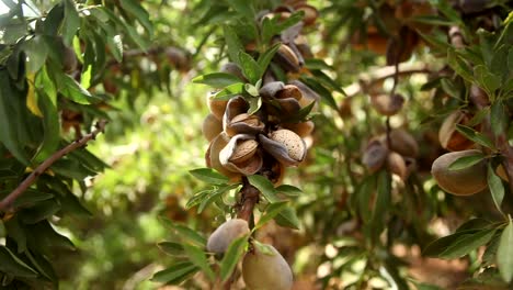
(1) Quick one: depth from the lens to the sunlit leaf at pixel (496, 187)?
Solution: Maybe 26.0 inches.
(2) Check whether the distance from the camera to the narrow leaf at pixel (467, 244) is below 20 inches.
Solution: no
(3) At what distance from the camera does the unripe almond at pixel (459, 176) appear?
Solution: Approximately 27.3 inches.
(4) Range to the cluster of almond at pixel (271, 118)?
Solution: Around 28.1 inches.
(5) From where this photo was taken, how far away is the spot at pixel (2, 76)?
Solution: About 27.4 inches.
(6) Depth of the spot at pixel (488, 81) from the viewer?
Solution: The spot at pixel (488, 81) sits about 26.9 inches away.
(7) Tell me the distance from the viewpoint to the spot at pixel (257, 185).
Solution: That's 25.3 inches.
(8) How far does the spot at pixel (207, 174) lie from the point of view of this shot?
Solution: Estimated at 26.2 inches.
